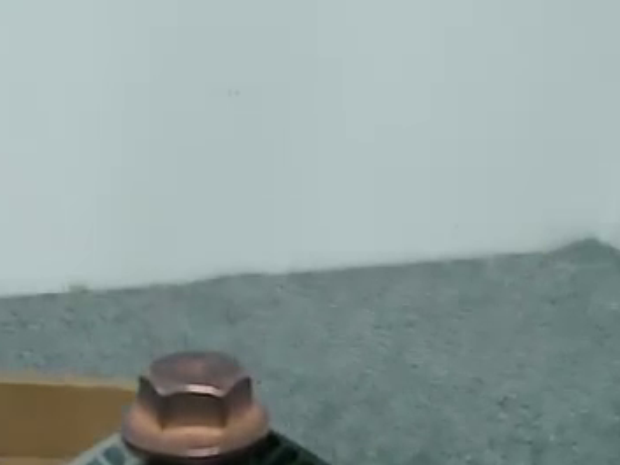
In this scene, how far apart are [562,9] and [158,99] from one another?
1.123 ft

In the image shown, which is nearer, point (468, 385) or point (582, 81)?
point (468, 385)

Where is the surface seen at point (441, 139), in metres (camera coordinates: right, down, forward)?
(0.107, -0.075, 0.670)

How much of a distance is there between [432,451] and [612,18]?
0.43 metres

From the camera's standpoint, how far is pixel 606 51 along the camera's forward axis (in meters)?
0.72

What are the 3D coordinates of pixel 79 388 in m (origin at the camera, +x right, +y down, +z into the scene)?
(-0.110, 0.074, 0.366)

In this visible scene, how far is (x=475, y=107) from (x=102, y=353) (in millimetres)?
368

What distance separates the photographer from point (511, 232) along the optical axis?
0.76 m

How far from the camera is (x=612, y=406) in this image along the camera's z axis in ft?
1.74

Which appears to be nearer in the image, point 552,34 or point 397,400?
point 397,400

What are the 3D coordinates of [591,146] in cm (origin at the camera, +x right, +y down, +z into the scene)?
(25.7, -7.7, 76.1)

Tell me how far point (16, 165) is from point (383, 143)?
11.10 inches

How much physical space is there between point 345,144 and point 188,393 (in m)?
0.52

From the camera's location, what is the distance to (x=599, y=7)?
2.261 feet

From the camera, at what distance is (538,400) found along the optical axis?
52.1 cm

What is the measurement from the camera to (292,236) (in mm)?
634

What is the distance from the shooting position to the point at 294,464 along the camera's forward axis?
0.360 ft

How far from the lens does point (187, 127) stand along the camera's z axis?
1.813ft

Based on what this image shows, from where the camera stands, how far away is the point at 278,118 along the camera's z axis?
585 mm

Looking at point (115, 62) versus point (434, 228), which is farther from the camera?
point (434, 228)

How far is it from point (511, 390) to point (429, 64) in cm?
25.8
